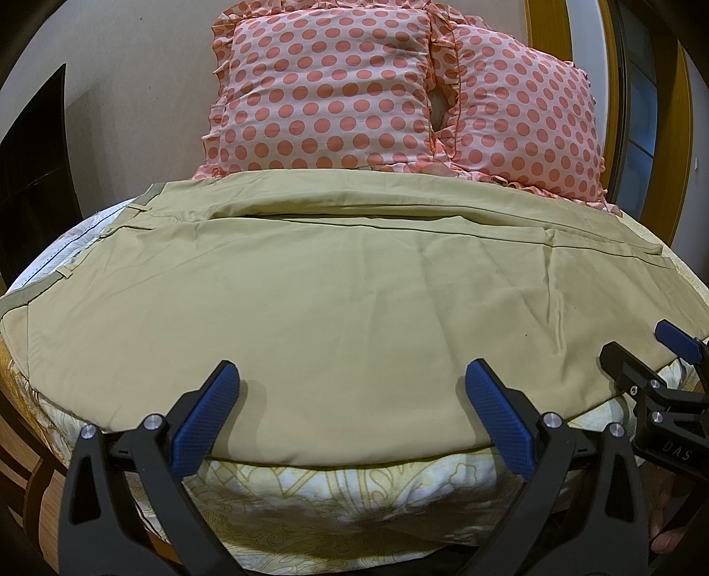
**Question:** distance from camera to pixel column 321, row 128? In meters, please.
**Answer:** 0.40

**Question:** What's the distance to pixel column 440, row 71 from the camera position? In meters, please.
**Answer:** 0.41

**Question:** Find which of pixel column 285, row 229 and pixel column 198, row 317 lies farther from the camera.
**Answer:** pixel column 285, row 229

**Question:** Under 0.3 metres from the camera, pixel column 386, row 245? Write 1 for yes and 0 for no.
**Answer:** 1

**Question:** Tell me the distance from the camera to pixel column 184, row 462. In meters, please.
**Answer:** 0.05

